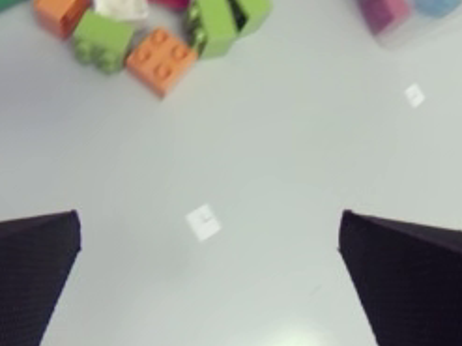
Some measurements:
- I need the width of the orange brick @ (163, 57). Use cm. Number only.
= 3.1
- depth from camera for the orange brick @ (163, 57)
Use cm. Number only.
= 25.4
